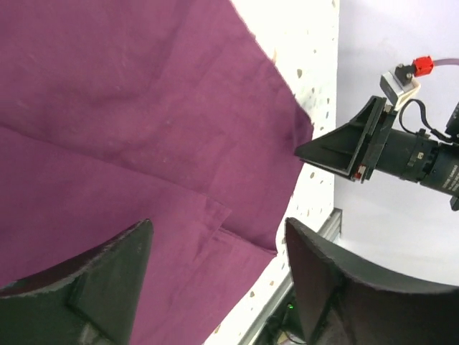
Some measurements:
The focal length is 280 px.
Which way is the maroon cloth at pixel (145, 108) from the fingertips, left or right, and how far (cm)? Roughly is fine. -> For the maroon cloth at pixel (145, 108): 6 cm to the left.
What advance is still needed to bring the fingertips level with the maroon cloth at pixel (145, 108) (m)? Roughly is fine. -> Looks like 0.11 m.
